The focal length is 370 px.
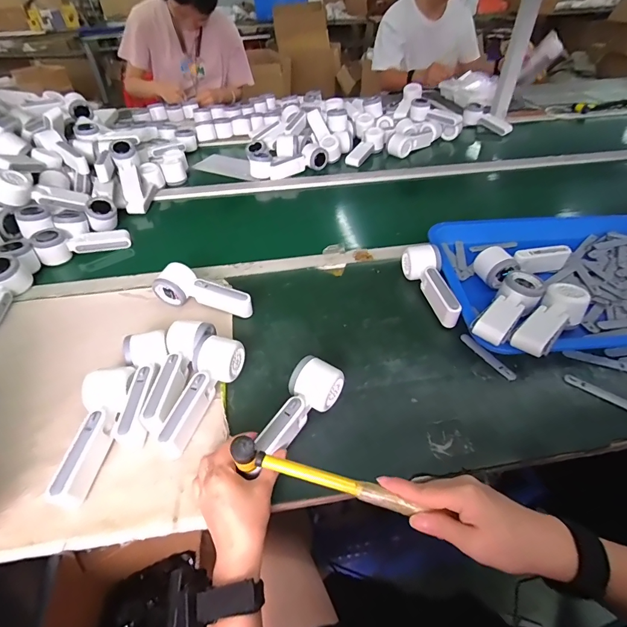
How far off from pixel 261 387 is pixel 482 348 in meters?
0.327

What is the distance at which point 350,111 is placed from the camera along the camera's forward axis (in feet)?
3.914

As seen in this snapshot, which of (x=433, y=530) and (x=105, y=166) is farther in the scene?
(x=105, y=166)

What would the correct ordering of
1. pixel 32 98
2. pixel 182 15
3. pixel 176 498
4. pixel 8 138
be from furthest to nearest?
1. pixel 182 15
2. pixel 32 98
3. pixel 8 138
4. pixel 176 498

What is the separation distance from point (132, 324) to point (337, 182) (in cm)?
62.6

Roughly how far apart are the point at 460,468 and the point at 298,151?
0.866 meters

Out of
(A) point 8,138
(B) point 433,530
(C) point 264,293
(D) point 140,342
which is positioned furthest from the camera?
(A) point 8,138

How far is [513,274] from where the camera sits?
0.605 metres

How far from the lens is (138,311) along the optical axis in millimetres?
635

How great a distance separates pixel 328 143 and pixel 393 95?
0.974 metres

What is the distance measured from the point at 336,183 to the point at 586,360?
683 mm

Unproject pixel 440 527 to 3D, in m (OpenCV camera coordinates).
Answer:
(0.115, 0.193, 0.338)

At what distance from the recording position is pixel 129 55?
150.0 cm

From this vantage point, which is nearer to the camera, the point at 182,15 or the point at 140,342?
the point at 140,342

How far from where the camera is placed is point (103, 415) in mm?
449

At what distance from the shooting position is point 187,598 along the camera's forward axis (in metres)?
0.338

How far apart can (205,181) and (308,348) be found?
674 millimetres

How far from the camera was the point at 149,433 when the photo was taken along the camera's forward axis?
0.462 meters

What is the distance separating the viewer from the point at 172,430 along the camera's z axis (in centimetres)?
43.7

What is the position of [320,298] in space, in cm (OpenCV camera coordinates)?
(1.2, -2.7, 66.3)

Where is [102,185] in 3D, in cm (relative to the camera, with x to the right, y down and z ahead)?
(-49.1, -29.7, 87.2)

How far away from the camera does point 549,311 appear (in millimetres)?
542

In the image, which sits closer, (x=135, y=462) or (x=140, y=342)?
(x=135, y=462)
